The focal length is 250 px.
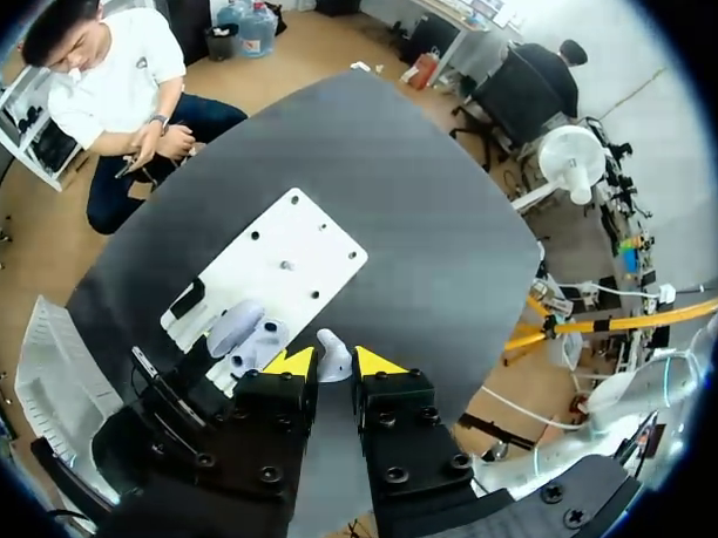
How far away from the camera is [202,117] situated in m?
0.598

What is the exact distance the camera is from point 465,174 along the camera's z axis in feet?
1.590

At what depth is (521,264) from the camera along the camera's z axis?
0.491m

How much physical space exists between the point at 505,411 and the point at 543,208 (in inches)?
62.15

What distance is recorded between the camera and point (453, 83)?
1.639 metres

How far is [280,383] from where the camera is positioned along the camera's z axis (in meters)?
0.081

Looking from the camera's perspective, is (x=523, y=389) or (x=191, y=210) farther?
(x=523, y=389)

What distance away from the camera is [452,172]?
47.3cm

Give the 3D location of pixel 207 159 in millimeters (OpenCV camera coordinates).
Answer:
(-256, -186, 336)

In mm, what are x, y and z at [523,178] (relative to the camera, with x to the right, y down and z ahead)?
(1469, -776, 1735)

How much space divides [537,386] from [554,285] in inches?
35.02

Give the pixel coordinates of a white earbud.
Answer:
[331,348]

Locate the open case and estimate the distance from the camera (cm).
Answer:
(245,333), 14.2 cm

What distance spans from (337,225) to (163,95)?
2.257ft

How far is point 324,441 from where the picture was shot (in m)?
0.315

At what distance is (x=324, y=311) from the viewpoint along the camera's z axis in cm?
35.1

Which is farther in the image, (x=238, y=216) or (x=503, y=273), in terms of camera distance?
(x=503, y=273)

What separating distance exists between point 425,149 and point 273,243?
1.177 ft

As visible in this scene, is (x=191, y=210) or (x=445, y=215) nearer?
(x=191, y=210)
